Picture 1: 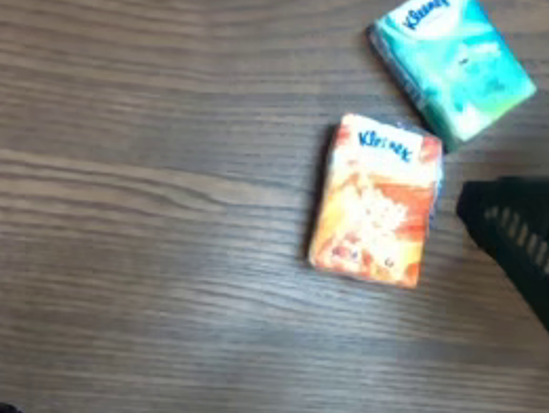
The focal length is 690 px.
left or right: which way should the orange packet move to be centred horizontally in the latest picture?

left

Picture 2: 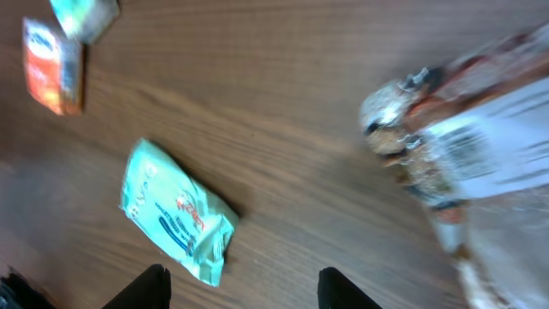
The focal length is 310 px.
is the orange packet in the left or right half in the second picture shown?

left

